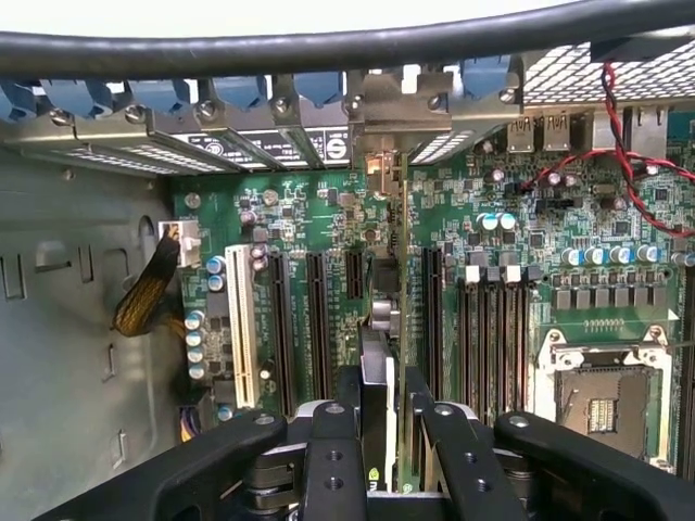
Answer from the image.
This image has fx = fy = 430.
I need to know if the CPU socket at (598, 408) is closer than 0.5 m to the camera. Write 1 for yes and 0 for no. 1
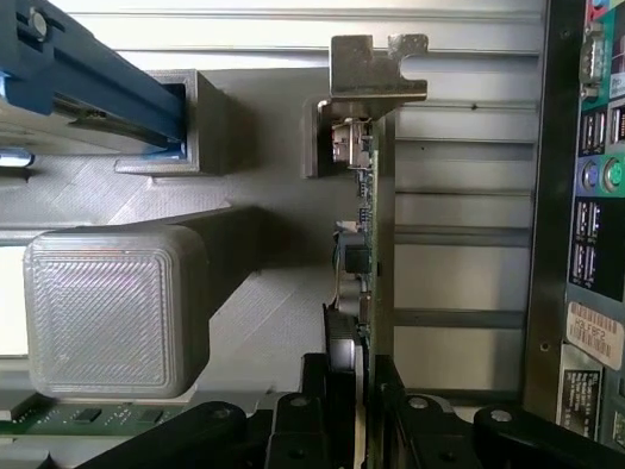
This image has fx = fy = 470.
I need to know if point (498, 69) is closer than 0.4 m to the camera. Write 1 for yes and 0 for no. 1
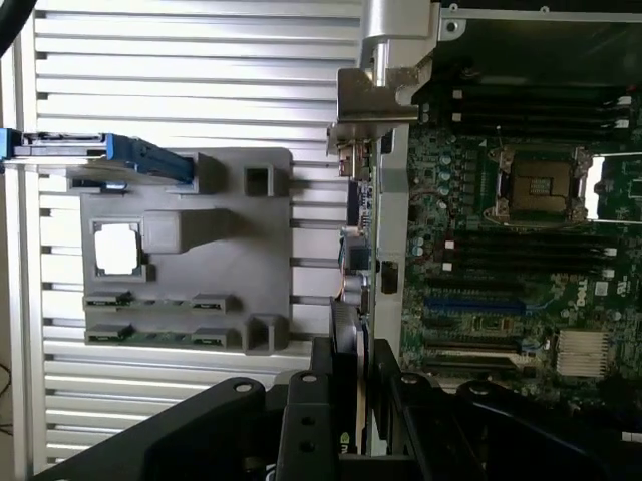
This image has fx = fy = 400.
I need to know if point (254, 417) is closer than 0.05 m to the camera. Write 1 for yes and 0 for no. 0
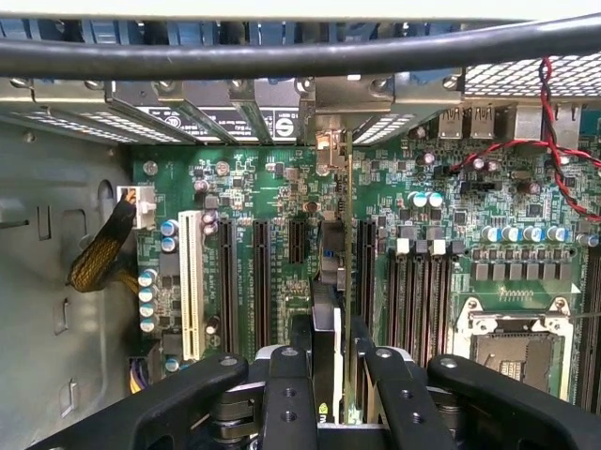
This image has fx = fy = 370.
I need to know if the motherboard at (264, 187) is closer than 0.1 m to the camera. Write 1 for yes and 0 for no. 0
